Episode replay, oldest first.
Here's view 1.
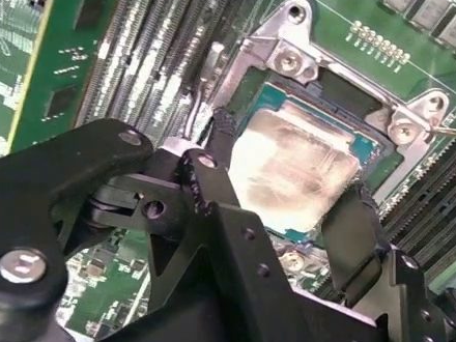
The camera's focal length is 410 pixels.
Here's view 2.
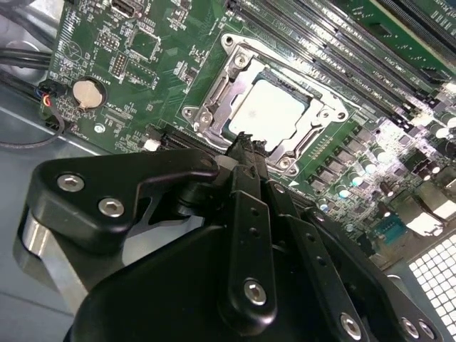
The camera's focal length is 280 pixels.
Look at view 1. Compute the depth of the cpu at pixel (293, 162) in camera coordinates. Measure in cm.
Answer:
roughly 14.5 cm
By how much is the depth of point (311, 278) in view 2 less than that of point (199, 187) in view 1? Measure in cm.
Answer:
2.5 cm
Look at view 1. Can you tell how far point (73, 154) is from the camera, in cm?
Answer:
roughly 9.2 cm
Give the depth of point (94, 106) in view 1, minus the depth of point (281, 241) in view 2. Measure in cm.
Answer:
5.1 cm
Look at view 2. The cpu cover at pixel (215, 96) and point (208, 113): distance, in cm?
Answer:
roughly 1.3 cm
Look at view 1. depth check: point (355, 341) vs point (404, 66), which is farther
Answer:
point (404, 66)
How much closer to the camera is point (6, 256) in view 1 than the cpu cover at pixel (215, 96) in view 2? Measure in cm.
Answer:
12.8 cm
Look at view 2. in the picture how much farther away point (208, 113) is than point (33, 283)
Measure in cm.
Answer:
roughly 6.9 cm
